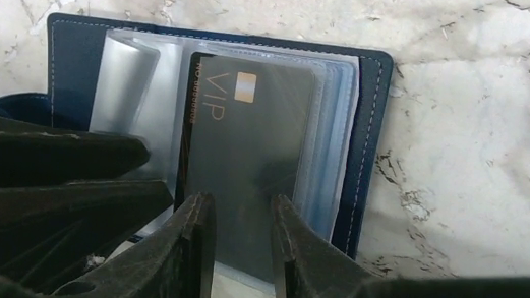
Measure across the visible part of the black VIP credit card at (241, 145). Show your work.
Physical size: about 9.0 cm
Opposite edges: (223, 263), (254, 61)
Size in pixels = sqrt((254 - 223)^2 + (263 - 61)^2) = 204 px
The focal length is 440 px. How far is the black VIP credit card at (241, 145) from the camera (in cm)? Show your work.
Distance from the camera = focal length * physical size / size in pixels = 440 * 9.0 / 204 = 19.4 cm
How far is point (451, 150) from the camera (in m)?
0.156
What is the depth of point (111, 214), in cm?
16.5
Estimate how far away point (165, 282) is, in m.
0.078
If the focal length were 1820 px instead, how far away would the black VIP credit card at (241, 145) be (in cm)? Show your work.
Distance from the camera = focal length * physical size / size in pixels = 1820 * 9.0 / 204 = 80.3 cm
